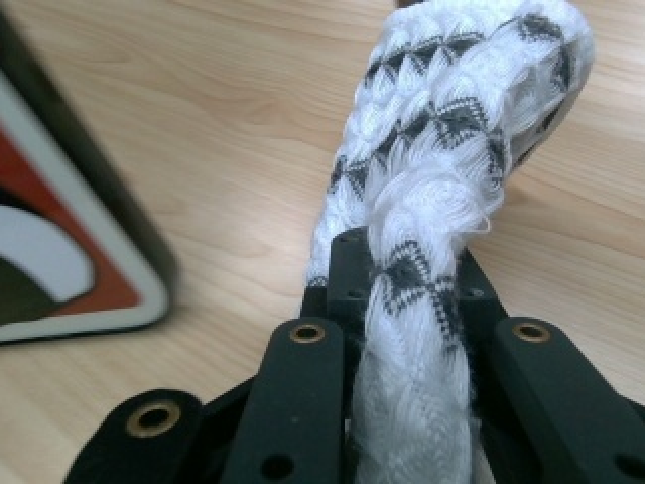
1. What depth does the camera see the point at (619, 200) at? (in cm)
Estimated at 14.7 cm.
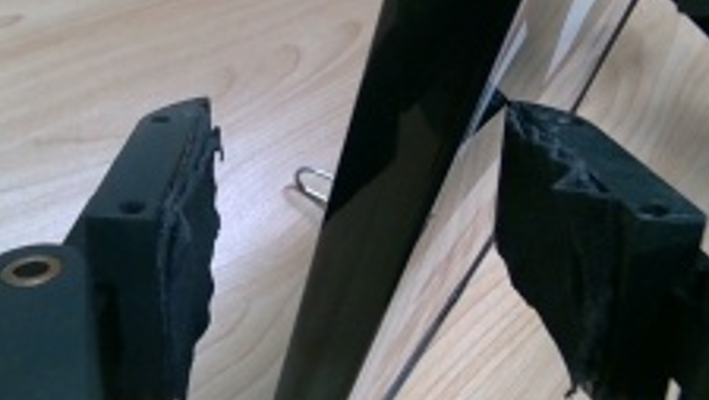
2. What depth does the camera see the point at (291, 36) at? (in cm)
Estimated at 34.0 cm.
